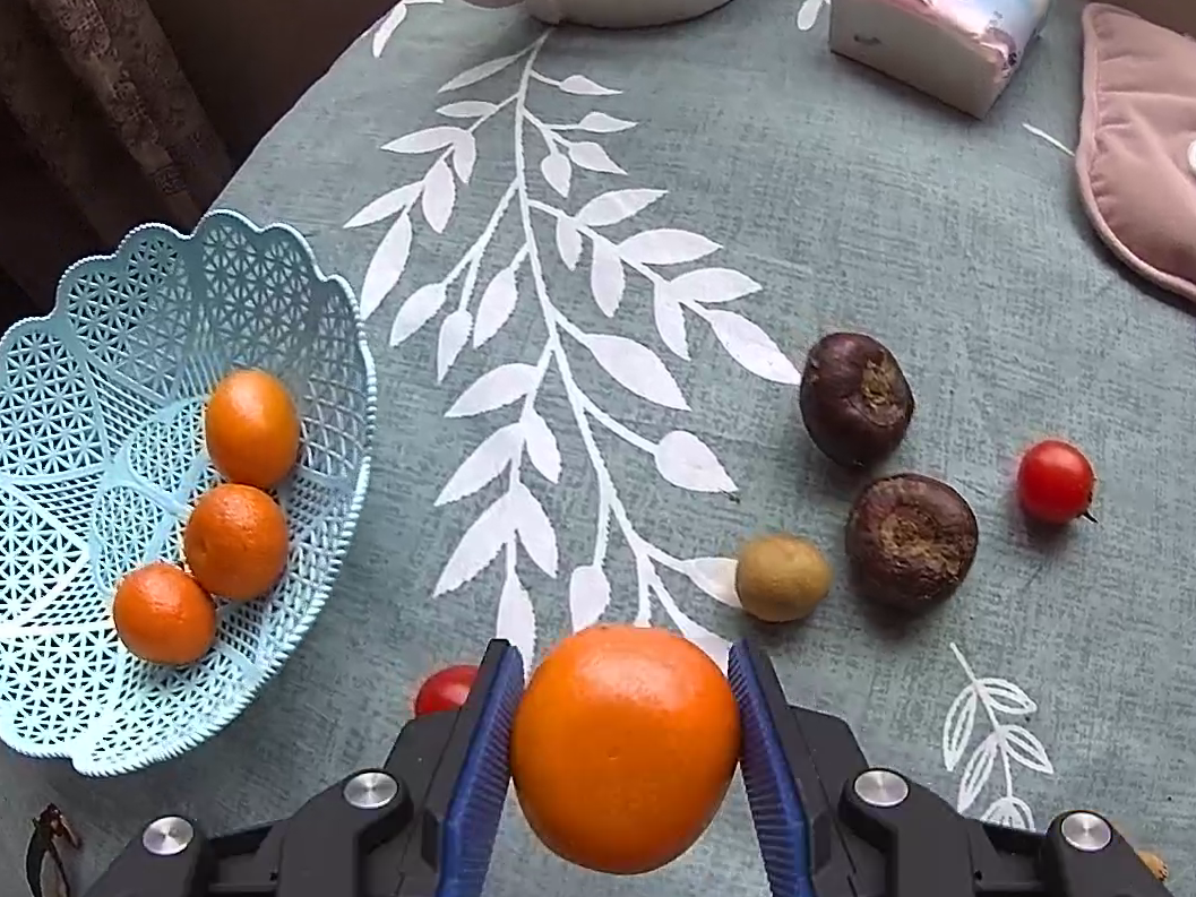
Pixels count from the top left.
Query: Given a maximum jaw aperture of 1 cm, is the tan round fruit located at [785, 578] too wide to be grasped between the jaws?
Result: yes
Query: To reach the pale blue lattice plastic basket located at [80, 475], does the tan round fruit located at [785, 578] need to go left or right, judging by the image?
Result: left
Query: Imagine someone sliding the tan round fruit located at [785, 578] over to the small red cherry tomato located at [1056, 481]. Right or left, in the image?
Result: right
